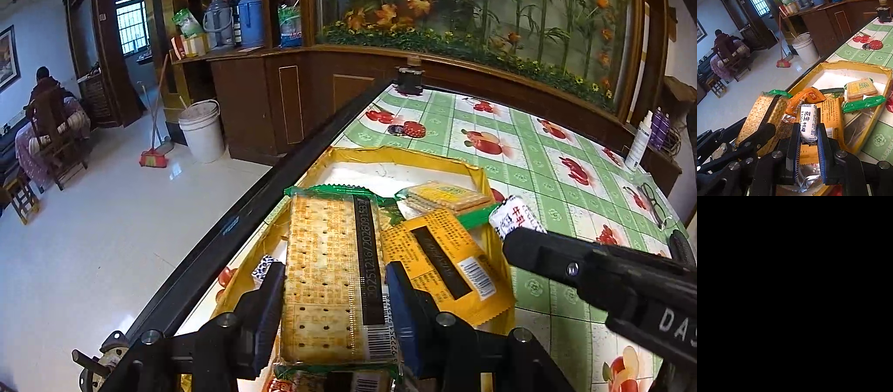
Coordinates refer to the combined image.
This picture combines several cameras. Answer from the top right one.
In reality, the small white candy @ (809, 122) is 1.4 cm wide.
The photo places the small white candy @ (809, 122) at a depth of 11.4 cm.
